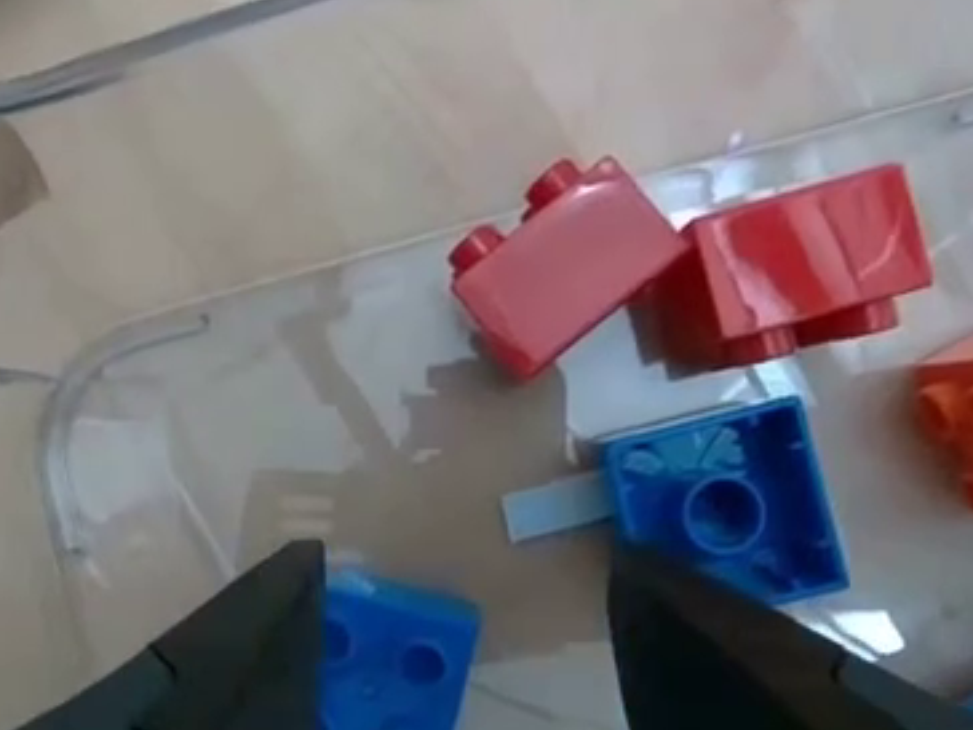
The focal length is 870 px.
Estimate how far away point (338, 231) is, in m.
0.17
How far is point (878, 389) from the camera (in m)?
0.16
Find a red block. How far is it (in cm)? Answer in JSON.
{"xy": [549, 279], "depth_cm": 13.2}
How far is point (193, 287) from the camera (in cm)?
17.6
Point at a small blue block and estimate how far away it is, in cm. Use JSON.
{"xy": [399, 629], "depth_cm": 14.9}
